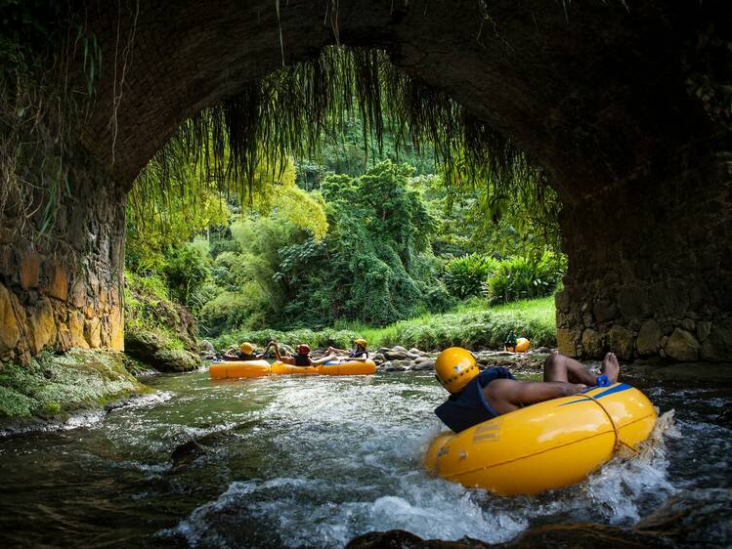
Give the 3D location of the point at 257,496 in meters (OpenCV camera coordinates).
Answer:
(-0.54, 1.11, 2.68)

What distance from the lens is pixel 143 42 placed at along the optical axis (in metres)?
3.95

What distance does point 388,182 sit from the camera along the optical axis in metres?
22.7

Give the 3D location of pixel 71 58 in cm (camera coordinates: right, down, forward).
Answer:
(-200, -147, 363)

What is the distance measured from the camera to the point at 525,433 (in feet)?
8.77

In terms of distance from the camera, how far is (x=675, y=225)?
5061 millimetres

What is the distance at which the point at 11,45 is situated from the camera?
124 inches

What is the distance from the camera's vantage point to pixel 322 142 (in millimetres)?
6582

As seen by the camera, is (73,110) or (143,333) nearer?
(73,110)

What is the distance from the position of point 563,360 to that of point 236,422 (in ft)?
9.90

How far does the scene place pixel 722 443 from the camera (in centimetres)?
323

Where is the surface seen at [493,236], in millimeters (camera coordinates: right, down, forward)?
(2196, -650, 9244)

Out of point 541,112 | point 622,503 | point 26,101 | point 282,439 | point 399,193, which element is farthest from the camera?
point 399,193

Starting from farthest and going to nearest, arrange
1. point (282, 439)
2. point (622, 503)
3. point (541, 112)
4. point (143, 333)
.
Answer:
point (143, 333), point (541, 112), point (282, 439), point (622, 503)

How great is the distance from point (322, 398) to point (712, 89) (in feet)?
17.2

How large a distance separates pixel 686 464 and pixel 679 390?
7.16 feet

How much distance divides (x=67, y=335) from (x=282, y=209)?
10339 mm

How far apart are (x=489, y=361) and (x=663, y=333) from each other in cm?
527

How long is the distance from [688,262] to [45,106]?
5.39 m

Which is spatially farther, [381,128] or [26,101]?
[381,128]

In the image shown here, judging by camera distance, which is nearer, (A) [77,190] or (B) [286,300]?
(A) [77,190]

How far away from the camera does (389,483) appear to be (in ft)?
9.74

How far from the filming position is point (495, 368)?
3.33 meters
